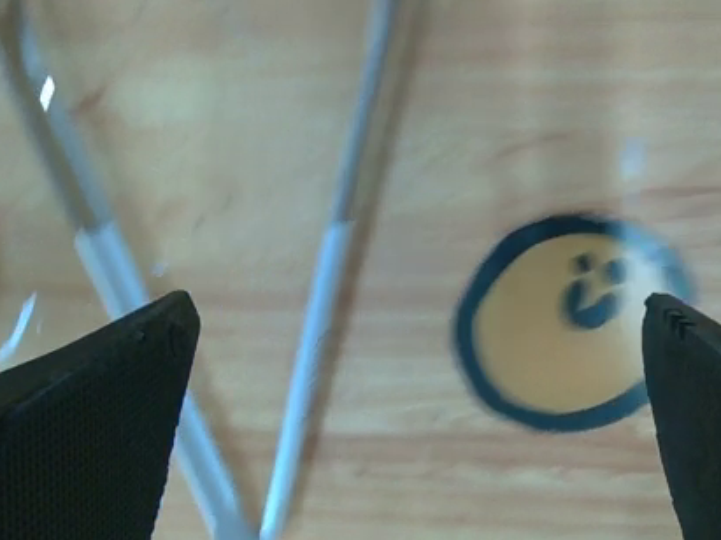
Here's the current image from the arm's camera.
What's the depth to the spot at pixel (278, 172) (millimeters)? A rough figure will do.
299mm

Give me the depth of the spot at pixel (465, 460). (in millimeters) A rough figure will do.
302mm

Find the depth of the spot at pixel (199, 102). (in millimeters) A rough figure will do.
302mm

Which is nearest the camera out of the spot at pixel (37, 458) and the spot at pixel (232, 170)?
the spot at pixel (37, 458)

